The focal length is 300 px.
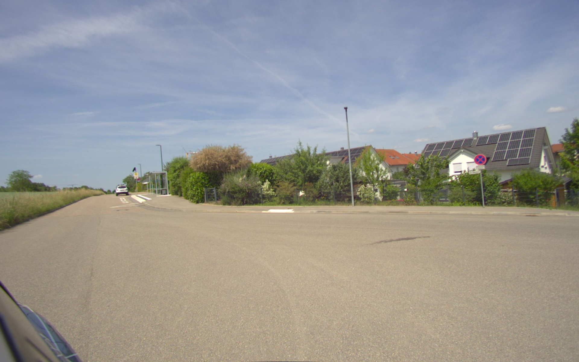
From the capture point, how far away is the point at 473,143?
35.7 metres

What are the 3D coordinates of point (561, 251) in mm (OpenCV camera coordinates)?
(5957, 1495, 6471)

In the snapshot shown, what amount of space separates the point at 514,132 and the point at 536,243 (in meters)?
32.9

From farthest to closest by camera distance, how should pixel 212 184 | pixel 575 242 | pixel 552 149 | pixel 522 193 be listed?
pixel 552 149
pixel 212 184
pixel 522 193
pixel 575 242

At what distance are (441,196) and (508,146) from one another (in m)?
20.2

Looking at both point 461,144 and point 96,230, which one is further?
point 461,144

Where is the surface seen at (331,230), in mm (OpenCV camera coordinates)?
(1564, 1653, 10039)

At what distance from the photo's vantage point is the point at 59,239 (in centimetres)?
901

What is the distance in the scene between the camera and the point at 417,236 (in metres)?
8.72

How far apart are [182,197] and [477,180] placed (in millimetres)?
24315

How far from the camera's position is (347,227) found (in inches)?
432

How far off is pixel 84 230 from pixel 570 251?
1469 cm

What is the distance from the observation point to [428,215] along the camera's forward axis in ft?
49.6

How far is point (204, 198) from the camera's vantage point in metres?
22.8

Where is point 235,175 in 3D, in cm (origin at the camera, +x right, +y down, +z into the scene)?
(-359, -30, 2205)

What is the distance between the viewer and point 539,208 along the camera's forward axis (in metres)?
16.1

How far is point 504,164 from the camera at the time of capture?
3002 cm

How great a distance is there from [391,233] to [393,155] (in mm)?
67589

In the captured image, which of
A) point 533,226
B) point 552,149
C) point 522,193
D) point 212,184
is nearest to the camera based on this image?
point 533,226

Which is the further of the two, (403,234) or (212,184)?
(212,184)

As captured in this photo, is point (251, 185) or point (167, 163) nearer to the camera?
point (251, 185)

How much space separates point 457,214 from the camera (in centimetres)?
1532

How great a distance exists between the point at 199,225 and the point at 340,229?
5.65 m
